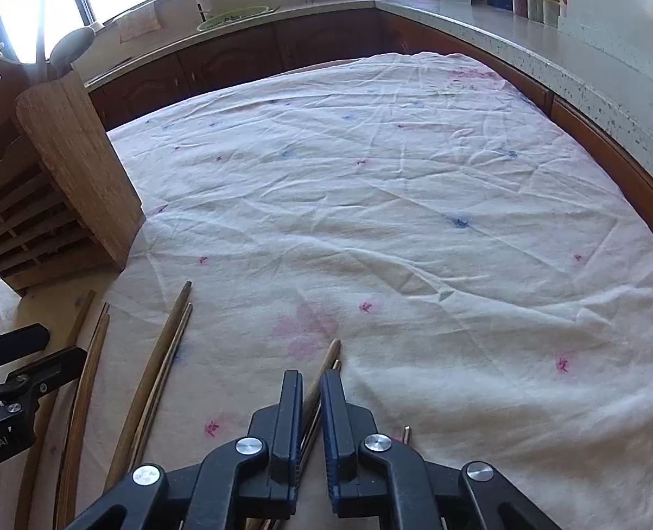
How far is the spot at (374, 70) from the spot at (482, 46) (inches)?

7.1 inches or so.

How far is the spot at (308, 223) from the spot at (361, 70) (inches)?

11.3 inches or so.

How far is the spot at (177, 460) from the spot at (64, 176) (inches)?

6.6 inches or so.

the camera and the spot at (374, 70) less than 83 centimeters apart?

yes

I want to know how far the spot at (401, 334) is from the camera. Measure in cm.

13.9 centimeters, roughly.

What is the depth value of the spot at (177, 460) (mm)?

I'd estimate 112 millimeters.

